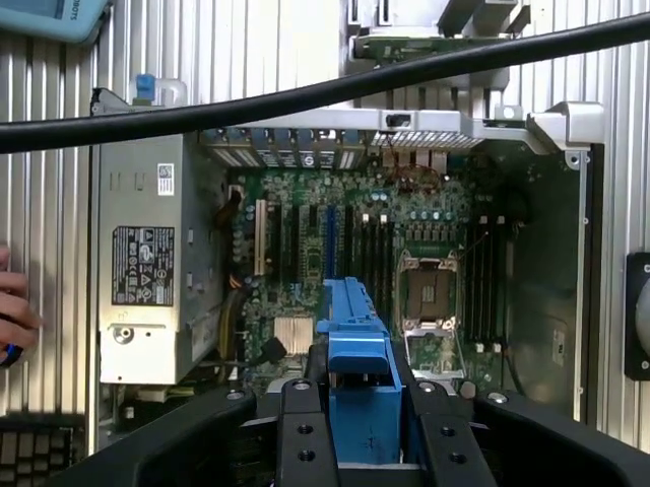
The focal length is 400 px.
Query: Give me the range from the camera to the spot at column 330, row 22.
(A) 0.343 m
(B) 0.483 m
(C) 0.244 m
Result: (B)
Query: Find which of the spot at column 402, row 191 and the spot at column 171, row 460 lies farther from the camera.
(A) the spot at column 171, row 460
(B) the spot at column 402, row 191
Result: (B)
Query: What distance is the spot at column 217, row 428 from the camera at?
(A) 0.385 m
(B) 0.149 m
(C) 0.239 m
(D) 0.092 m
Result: (D)
